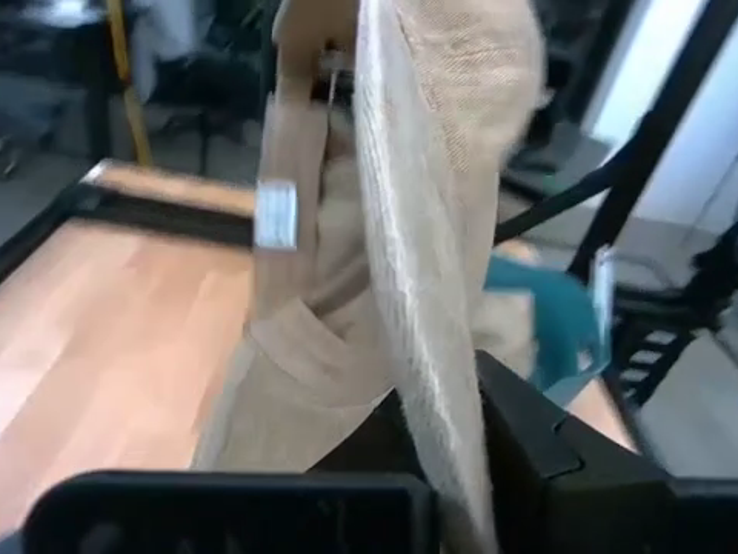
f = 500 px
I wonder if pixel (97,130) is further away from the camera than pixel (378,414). yes
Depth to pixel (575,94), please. From the lens, pixel (575,94) is about 3.44m away.
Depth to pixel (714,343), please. The range from the camera to pixel (714,343) is 2.39m.
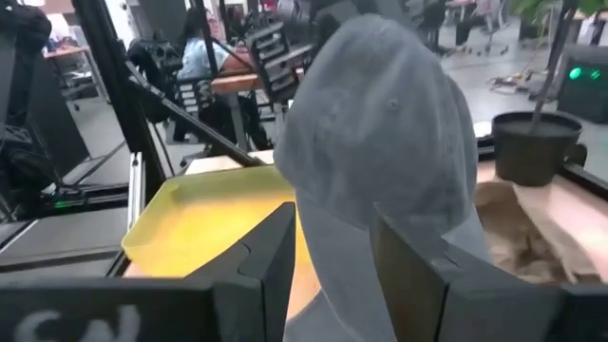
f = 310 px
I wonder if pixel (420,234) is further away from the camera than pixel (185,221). no
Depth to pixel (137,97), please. From the lens, pixel (137,97) is about 0.51m away.
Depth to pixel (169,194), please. The range from the camera to pixel (169,194) is 0.54m.
